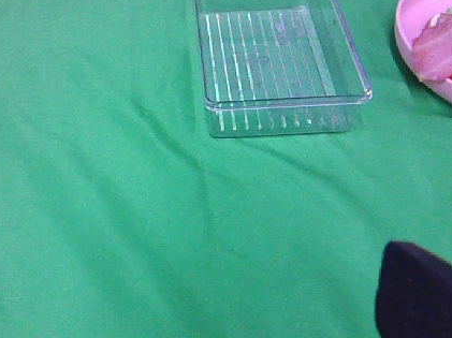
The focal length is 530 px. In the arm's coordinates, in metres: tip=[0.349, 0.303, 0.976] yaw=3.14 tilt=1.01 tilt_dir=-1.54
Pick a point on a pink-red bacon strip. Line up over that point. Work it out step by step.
Pink-red bacon strip: at (449, 45)
Going straight down, the gripper lands: below the image
Error right in the image ≈ 0.238 m
Error up in the image ≈ 0.291 m
Image right, in the arm's axes = (cos(yaw), sin(yaw)) = (cos(3.14), sin(3.14)) = (-1.000, 0.002)
Image up, in the arm's axes = (-sin(yaw), cos(yaw)) = (-0.002, -1.000)
Move = error right × image right + error up × image up = 0.238 × (-1.000, 0.002) + 0.291 × (-0.002, -1.000) = (-0.239, -0.291) m
Target = tip + move = (0.349, 0.303) + (-0.239, -0.291) = (0.110, 0.012) m
Distance to move = √((-0.239)² + (-0.291)²) = 0.377 m
Lined up to begin with (within 0.02 m)? 0.377 ≥ 0.02, so no
